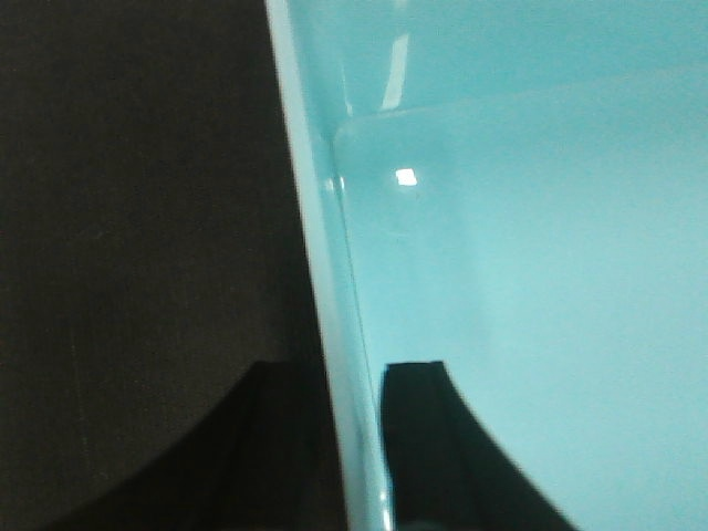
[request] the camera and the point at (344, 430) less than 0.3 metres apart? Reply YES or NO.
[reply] YES.
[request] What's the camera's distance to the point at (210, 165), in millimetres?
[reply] The depth is 235 millimetres.
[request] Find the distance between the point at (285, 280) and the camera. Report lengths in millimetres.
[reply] It's about 229 millimetres away.
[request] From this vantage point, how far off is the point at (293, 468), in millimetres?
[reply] Maybe 78 millimetres.
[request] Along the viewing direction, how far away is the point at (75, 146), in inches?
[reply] Estimated at 9.3 inches.
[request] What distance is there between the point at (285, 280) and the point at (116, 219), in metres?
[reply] I'd say 0.076 metres.
